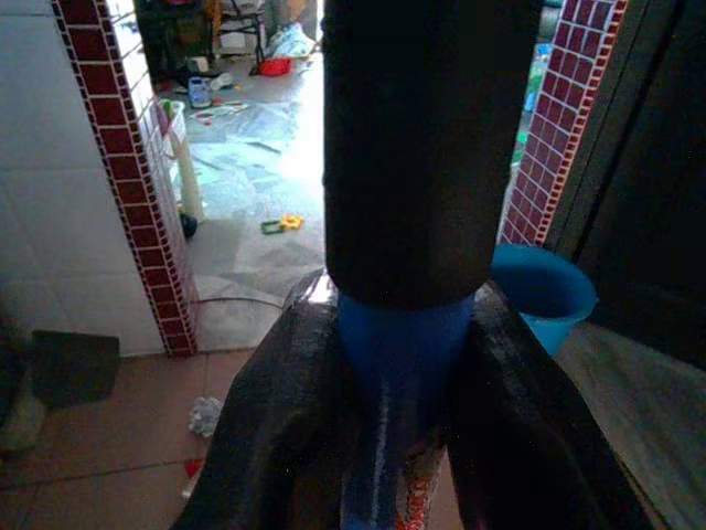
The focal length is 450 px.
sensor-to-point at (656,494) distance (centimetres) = 85.4
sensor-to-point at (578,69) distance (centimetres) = 94.5
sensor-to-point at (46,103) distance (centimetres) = 72.2
